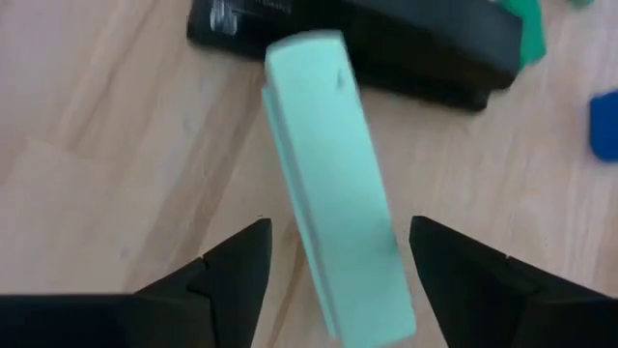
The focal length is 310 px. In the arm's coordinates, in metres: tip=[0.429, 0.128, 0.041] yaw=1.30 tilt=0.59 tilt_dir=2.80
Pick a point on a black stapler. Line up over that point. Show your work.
Black stapler: pixel (385, 43)
Where the gripper would land: (340, 228)
Gap right in the picture ≈ 0.020 m
Gap up in the picture ≈ 0.074 m
Picture right, in the arm's axes = (cos(yaw), sin(yaw)) = (cos(1.30), sin(1.30)) = (0.267, 0.964)
Picture up, in the arm's axes = (-sin(yaw), cos(yaw)) = (-0.964, 0.267)
Move = gap right · picture right + gap up · picture up = 0.020 · (0.267, 0.964) + 0.074 · (-0.964, 0.267) = (-0.066, 0.039) m
Goal = tip + move = (0.429, 0.128) + (-0.066, 0.039) = (0.363, 0.167) m
Distance to move = √((-0.066)² + 0.039²) = 0.077 m
Lined up before the move (within 0.02 m)? 0.077 ≥ 0.02, so no
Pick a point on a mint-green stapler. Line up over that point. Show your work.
Mint-green stapler: pixel (333, 173)
Where the gripper would land: (340, 228)
Gap right in the picture ≈ -0.004 m
Gap up in the picture ≈ 0.017 m
Picture right, in the arm's axes = (cos(yaw), sin(yaw)) = (cos(1.30), sin(1.30)) = (0.267, 0.964)
Picture up, in the arm's axes = (-sin(yaw), cos(yaw)) = (-0.964, 0.267)
Move = gap right · picture right + gap up · picture up = -0.004 · (0.267, 0.964) + 0.017 · (-0.964, 0.267) = (-0.017, 0.001) m
Goal = tip + move = (0.429, 0.128) + (-0.017, 0.001) = (0.412, 0.129) m
Distance to move = √((-0.017)² + 0.001²) = 0.017 m
Lined up before the move (within 0.02 m)? 0.017 < 0.02, so yes
